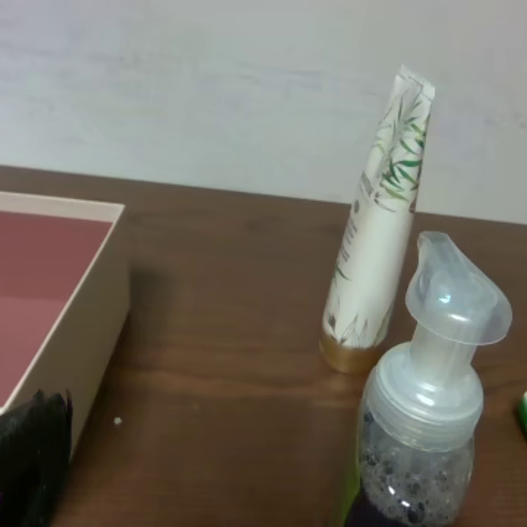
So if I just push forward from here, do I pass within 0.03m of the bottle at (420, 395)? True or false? False
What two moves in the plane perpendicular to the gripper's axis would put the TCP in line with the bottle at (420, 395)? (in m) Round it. 0.04 right and 0.04 down
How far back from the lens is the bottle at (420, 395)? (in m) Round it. 0.17
